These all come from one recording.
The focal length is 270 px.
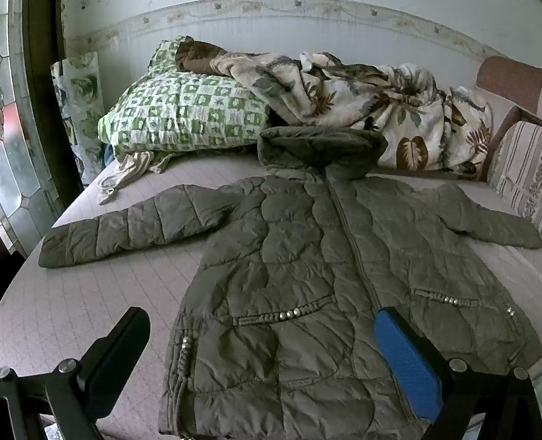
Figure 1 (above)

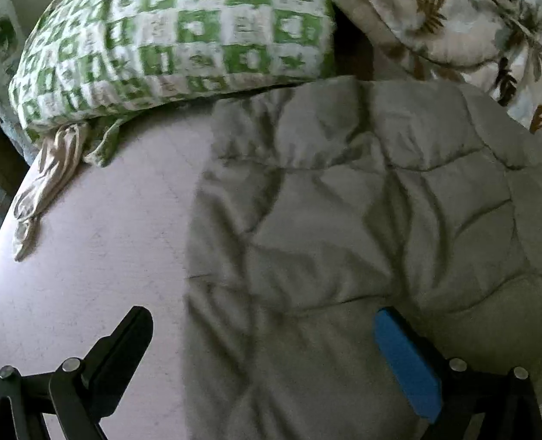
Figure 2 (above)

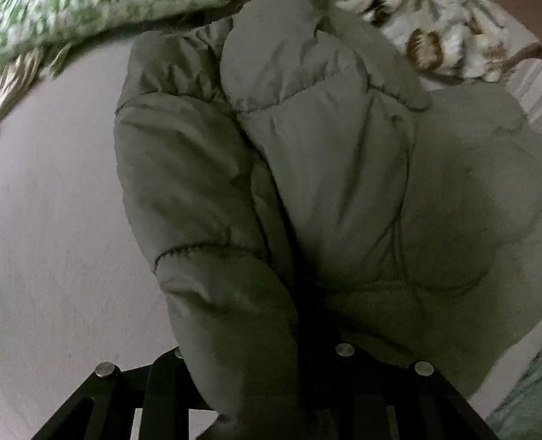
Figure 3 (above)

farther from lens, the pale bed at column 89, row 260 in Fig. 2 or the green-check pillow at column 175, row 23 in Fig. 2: the pale bed
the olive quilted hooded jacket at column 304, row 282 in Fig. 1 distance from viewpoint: 36.3 centimetres
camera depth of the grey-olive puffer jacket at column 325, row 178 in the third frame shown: 10.8 centimetres
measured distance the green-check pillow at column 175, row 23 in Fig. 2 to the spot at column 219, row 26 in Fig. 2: 4.7 centimetres
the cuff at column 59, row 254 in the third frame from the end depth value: 39.2 centimetres
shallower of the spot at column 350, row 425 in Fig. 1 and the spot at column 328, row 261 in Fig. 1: the spot at column 350, row 425 in Fig. 1
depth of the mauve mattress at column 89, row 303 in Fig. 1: 34.1 centimetres
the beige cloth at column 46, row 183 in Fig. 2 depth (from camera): 28.1 centimetres
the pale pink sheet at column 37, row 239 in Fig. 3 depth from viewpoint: 19.5 centimetres
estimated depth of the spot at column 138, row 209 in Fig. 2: 27.6 centimetres
